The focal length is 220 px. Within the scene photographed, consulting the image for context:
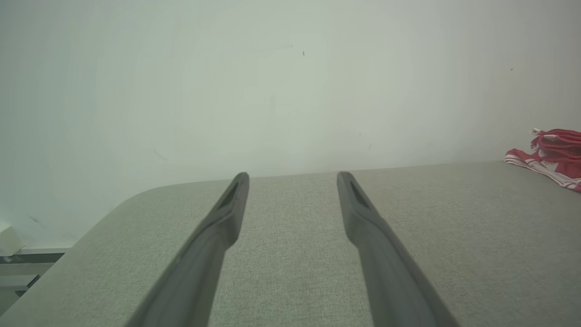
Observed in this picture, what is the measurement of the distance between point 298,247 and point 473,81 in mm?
638

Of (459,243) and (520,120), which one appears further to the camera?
(520,120)

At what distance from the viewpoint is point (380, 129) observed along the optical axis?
1.954 feet

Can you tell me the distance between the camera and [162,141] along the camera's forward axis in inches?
22.46

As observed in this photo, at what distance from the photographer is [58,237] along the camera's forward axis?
65.6 cm

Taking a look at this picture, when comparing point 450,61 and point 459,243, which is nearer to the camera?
point 459,243

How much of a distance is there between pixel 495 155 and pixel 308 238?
2.328ft

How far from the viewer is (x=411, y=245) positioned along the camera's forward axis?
259 mm

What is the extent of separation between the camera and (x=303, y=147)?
1.970 feet

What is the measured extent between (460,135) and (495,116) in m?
0.110

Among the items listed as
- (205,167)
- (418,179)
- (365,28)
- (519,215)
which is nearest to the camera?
(519,215)

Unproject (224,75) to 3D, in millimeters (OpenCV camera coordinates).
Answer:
(-156, -194, 522)

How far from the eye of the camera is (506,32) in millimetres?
525

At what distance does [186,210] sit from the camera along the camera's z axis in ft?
1.191

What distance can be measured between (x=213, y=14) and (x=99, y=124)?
395 mm

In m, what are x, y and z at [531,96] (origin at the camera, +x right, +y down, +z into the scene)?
(0.681, -0.172, 0.589)

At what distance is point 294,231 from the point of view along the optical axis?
0.960 feet

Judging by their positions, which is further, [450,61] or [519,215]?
[450,61]

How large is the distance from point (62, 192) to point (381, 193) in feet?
2.749

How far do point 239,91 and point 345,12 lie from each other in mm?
299

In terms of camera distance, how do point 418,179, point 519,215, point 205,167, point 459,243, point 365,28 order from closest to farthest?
point 459,243 < point 519,215 < point 418,179 < point 365,28 < point 205,167

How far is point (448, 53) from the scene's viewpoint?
53.5cm

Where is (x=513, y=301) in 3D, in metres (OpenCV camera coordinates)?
(0.211, 0.136, 0.194)
